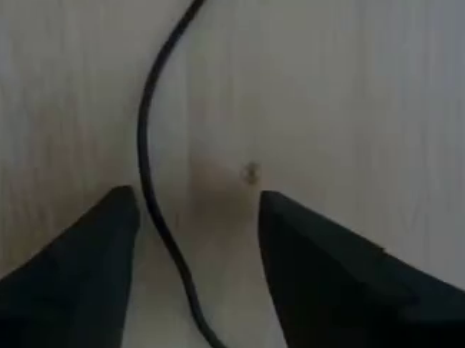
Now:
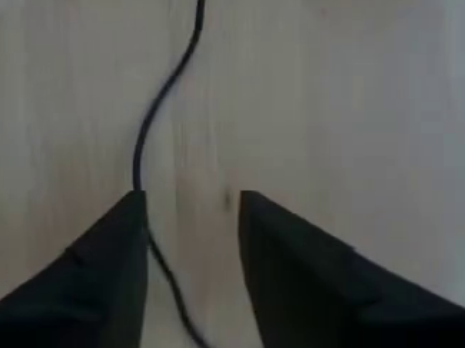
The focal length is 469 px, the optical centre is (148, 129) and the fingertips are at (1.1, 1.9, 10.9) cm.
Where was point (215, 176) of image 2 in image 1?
[235, 144]
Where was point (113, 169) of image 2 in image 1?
[111, 132]
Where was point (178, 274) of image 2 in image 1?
[191, 268]
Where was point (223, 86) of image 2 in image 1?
[254, 27]
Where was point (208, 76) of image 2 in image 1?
[232, 11]
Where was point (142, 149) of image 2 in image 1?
[148, 112]
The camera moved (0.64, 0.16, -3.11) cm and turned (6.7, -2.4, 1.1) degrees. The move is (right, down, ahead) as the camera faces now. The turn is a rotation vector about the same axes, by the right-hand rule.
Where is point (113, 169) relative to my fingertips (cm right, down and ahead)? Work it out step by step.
Same point in image 1: (111, 132)
Lens distortion: small
Without the rotation = (111, 132) rotated by (-6.7, 2.4, -1.1) degrees = (131, 188)
Shift in y = 188 − 169 = 19 px
Pixels from centre = 188 − 129 = 59 px
Depth = (focal length × move down − pixels from centre × move ahead) / shift = (469 × 0.16 − 59 × (-3.11)) / 19 = (75.04 − (-183.49)) / 19 = 258.53 / 19 = 13.6 cm
Right of the camera = (x − centre x) × depth / focal length = (113 − 148) × 13.6 / 469 = -1.0 cm
Down from the camera = (y − centre y) × depth / focal length = (169 − 129) × 13.6 / 469 = 1.2 cm
Offset = (right, down, depth) − fingertips = (-1.0, 1.2, 13.6) − (1.1, 1.9, 10.9) = (-2.1, -0.7, 2.7) cm
If I closed now, would that point be between the fingertips? no
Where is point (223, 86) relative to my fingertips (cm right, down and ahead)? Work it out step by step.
Same point in image 1: (254, 27)
Lens distortion: small
Without the rotation = (254, 27) rotated by (-6.7, 2.4, -1.1) degrees = (271, 80)
Shift in x = 271 − 223 = 48 px
Pixels from centre = 271 − 148 = 123 px
Depth = (focal length × move right − pixels from centre × move ahead) / shift = (469 × 0.64 − 123 × (-3.11)) / 48 = (300.16 − (-382.53)) / 48 = 682.69 / 48 = 14.2 cm
Right of the camera = (x − centre x) × depth / focal length = (223 − 148) × 14.2 / 469 = 2.3 cm
Down from the camera = (y − centre y) × depth / focal length = (86 − 129) × 14.2 / 469 = -1.3 cm
Offset = (right, down, depth) − fingertips = (2.3, -1.3, 14.2) − (1.1, 1.9, 10.9) = (1.2, -3.2, 3.3) cm
If I closed now, would that point be between the fingertips? no
